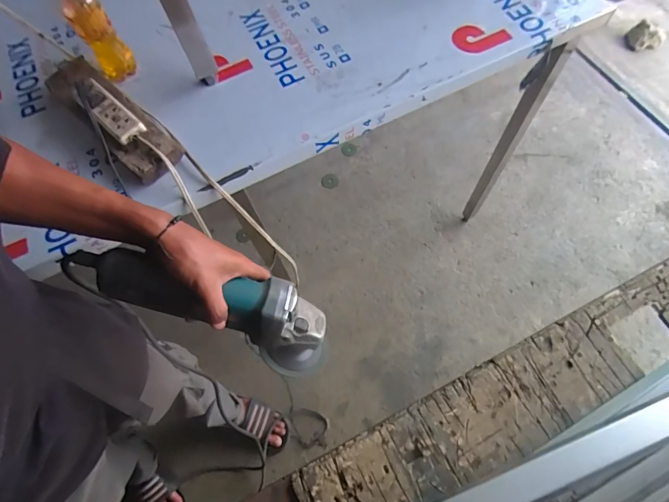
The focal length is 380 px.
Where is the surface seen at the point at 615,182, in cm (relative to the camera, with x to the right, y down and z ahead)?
(107.2, -26.0, 145.6)

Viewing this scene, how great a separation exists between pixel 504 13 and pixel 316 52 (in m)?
0.354

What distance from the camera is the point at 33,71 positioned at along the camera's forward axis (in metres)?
0.723

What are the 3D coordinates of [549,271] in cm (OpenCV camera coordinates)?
(76.0, 7.1, 134.5)

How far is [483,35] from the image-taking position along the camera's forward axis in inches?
26.32

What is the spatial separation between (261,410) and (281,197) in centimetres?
81.1

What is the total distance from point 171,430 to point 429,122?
1544 millimetres

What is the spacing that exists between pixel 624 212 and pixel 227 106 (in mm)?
1470

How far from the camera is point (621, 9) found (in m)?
1.918

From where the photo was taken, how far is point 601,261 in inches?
52.34

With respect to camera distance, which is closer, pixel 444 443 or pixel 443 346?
pixel 444 443

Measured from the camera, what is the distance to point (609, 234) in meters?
1.380

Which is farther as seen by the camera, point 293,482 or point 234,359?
point 234,359

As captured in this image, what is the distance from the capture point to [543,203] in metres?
1.449

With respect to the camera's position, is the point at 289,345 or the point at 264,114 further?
the point at 264,114

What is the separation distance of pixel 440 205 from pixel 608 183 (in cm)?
63.8

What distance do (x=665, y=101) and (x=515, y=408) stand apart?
1.820 m

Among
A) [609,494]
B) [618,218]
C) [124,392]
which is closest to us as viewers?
[609,494]

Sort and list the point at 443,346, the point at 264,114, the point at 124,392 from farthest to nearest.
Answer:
the point at 443,346 → the point at 264,114 → the point at 124,392

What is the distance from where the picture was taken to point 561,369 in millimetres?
485

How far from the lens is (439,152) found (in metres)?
1.643

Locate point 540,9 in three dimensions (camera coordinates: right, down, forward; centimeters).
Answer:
(36.9, -43.2, 68.3)

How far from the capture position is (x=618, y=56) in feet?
5.724
